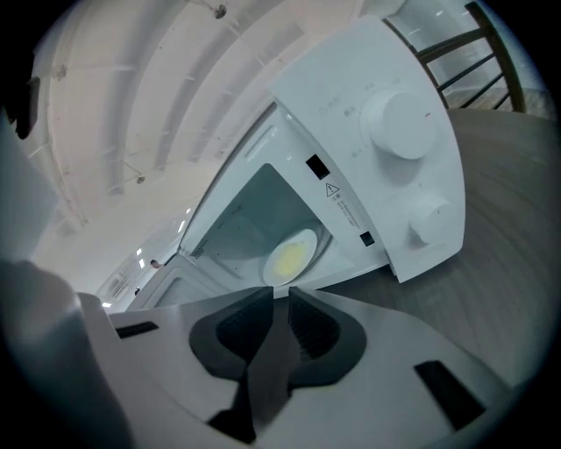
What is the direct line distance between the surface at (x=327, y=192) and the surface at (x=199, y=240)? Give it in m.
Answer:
Best guess: 0.235 m.
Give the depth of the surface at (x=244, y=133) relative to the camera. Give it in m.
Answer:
0.111 m.
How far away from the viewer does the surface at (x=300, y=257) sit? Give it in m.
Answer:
Its depth is about 0.277 m.
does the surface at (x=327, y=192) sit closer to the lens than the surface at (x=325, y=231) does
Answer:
Yes
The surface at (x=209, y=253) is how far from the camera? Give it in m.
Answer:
Roughly 0.328 m.
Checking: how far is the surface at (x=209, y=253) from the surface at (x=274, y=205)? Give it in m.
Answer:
Around 0.249 m, point to point.
